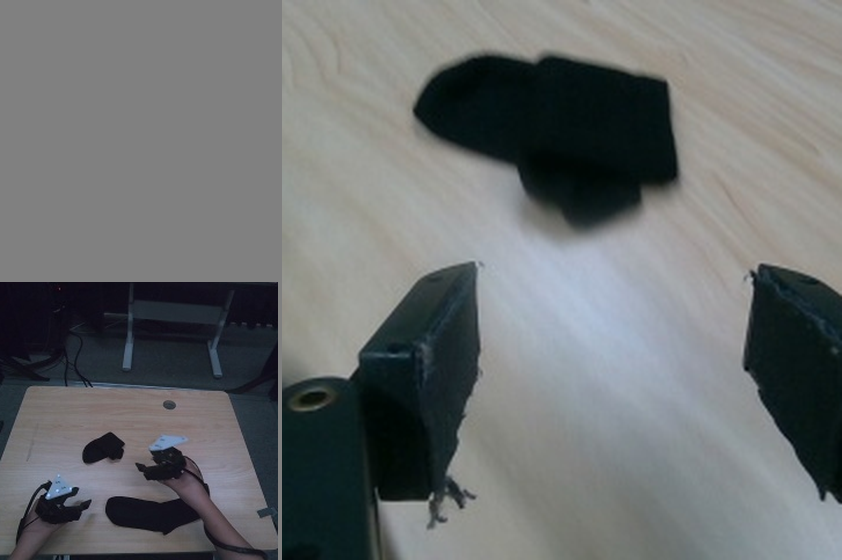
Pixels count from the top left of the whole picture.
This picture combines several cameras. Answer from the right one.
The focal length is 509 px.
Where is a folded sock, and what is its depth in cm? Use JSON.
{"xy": [561, 120], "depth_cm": 23.6}
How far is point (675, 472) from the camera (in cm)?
18.6
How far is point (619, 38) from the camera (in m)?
0.315
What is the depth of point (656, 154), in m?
0.244
